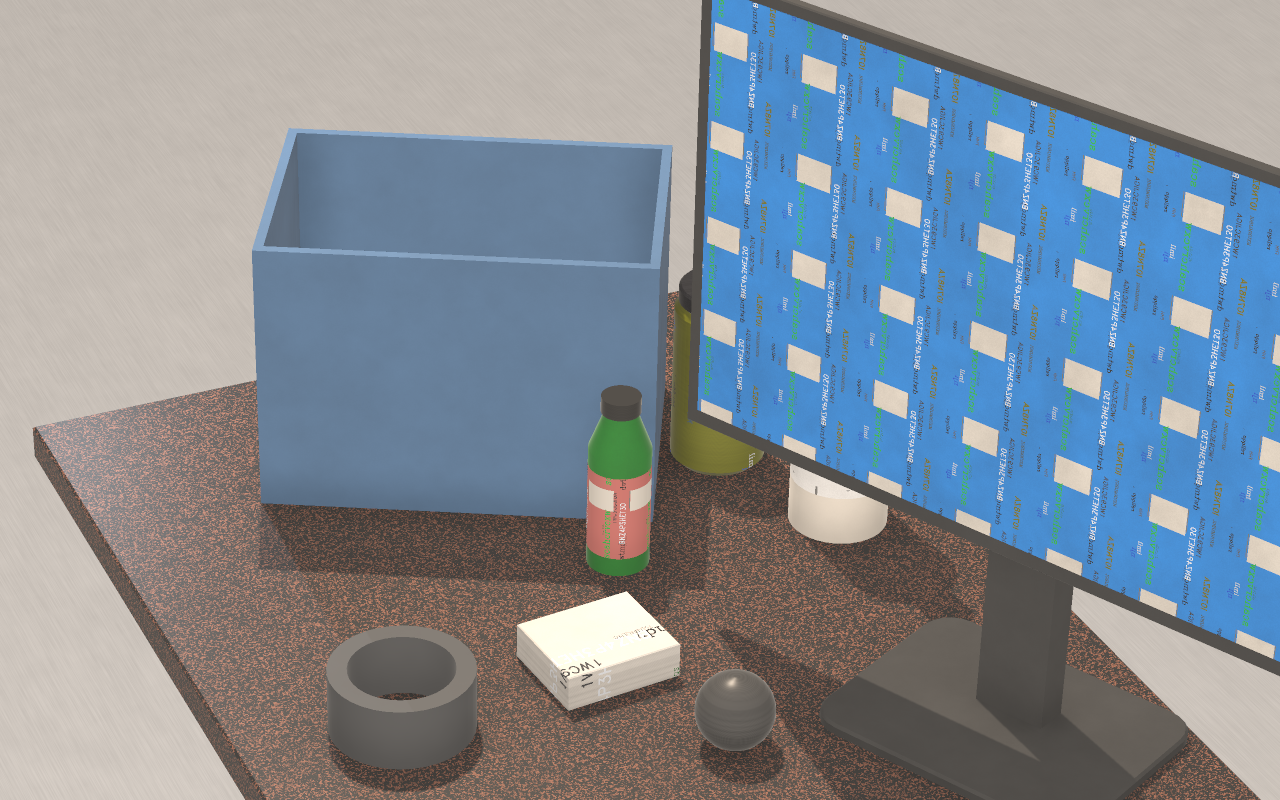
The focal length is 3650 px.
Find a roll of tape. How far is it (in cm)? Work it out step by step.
Pixel: (401, 721)
Edge pixels: (327, 697), (476, 697)
Size in the image = 476 - 327 = 149 px
Actual size ≈ 10.2 cm
Depth = focal length × actual size / size in the image = 3650 × 10.2 / 149 = 249.9 cm
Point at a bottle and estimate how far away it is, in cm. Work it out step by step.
Pixel: (619, 486)
Edge pixels: (587, 479), (651, 481)
Size in the image = √((651 - 587)² + (481 - 479)²) = 64 px
Actual size ≈ 4.7 cm
Depth = focal length × actual size / size in the image = 3650 × 4.7 / 64 = 268.0 cm
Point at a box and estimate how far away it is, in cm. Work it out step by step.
Pixel: (598, 650)
Edge pixels: (532, 670), (665, 630)
Size in the image = √((665 - 532)² + (670 - 630)²) = 139 px
Actual size ≈ 9.9 cm
Depth = focal length × actual size / size in the image = 3650 × 9.9 / 139 = 260.0 cm
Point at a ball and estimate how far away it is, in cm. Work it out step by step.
Pixel: (735, 710)
Edge pixels: (735, 669), (735, 750)
Size in the image = 750 - 669 = 81 px
Actual size ≈ 5.5 cm
Depth = focal length × actual size / size in the image = 3650 × 5.5 / 81 = 247.8 cm
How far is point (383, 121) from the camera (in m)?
5.035
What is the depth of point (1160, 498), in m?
2.380
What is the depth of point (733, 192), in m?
2.517
